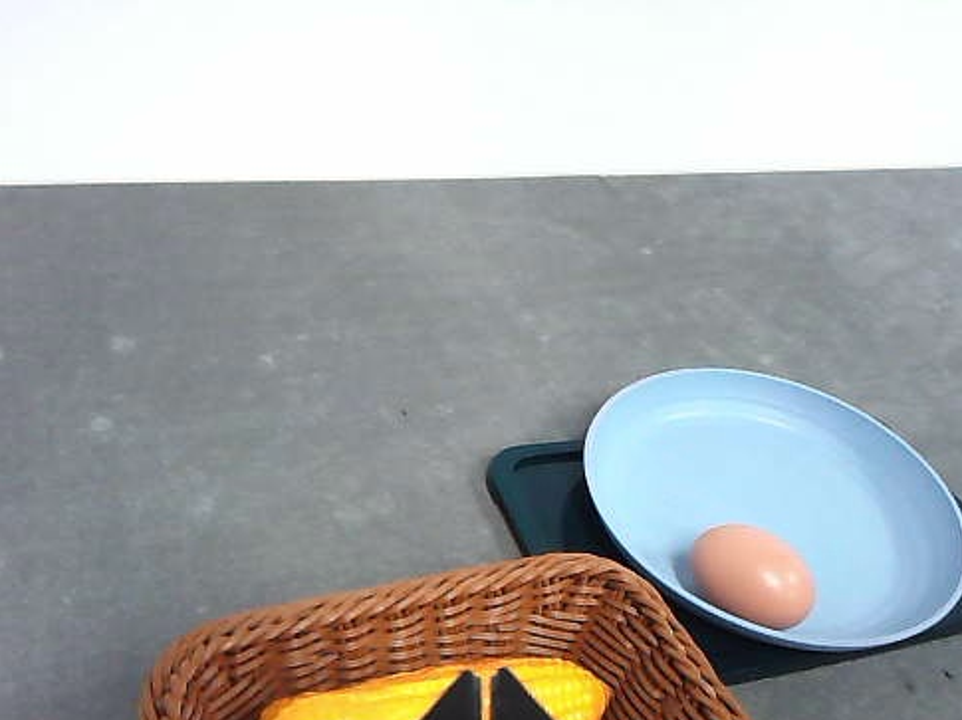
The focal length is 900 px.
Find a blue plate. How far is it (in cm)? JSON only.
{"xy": [691, 451], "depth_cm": 53.4}
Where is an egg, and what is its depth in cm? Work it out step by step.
Pixel: (746, 570)
Edges: (694, 544), (813, 603)
Size in the image = sqrt((813 - 694)^2 + (603 - 544)^2) = 133 px
Actual size ≈ 6.1 cm
Depth = focal length * actual size / size in the image = 900 * 6.1 / 133 = 41.3 cm
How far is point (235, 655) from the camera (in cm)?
31.6
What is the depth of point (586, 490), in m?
0.50
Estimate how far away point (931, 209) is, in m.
0.91
